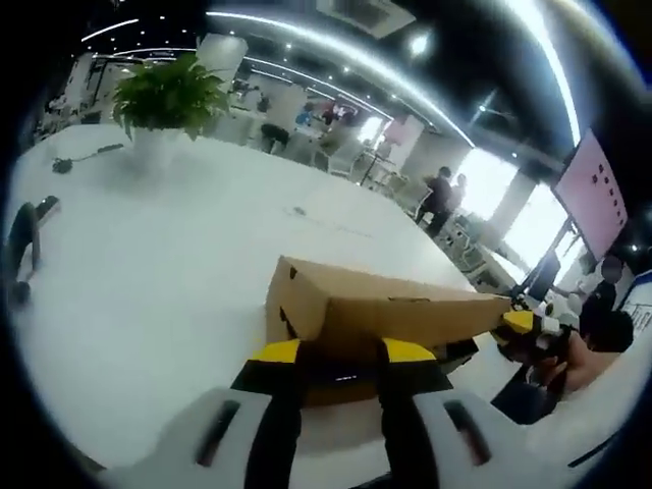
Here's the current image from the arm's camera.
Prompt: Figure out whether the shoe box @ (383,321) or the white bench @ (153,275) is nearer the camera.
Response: the shoe box

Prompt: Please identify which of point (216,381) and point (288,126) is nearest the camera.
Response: point (216,381)

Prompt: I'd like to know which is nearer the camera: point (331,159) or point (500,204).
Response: point (331,159)

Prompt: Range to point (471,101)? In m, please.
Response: around 2.60m

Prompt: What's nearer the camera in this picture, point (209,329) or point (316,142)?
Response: point (209,329)

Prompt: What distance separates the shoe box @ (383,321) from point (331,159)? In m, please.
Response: around 2.76m

